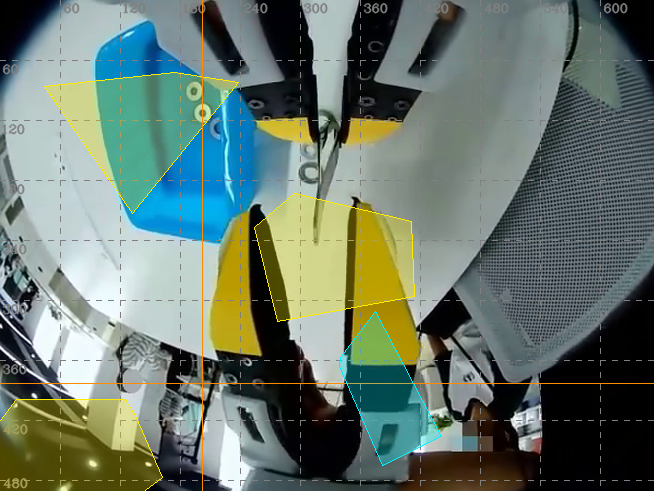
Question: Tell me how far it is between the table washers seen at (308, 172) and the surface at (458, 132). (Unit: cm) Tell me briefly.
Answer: Between the table washers seen at (308, 172) and the surface at (458, 132), the distance is 12.4 cm.

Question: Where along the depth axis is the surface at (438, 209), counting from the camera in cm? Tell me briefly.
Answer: In camera coordinates, the surface at (438, 209) has a depth of 19.1 cm.

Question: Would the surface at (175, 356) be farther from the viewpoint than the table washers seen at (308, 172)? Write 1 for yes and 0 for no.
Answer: 1

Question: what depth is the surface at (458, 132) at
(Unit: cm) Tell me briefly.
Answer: The surface at (458, 132) appears at a camera distance of 14.0 cm.

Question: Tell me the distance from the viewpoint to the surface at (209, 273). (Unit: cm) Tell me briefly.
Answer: The depth of the surface at (209, 273) is 28.8 cm.

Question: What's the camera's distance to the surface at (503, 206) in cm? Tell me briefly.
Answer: From the lens, the surface at (503, 206) is about 17.7 cm away.

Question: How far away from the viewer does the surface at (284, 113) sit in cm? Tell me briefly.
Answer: The surface at (284, 113) appears at a camera distance of 7.9 cm.

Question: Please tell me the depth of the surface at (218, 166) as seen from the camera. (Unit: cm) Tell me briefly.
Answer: The distance from the camera to the surface at (218, 166) is 17.4 cm.

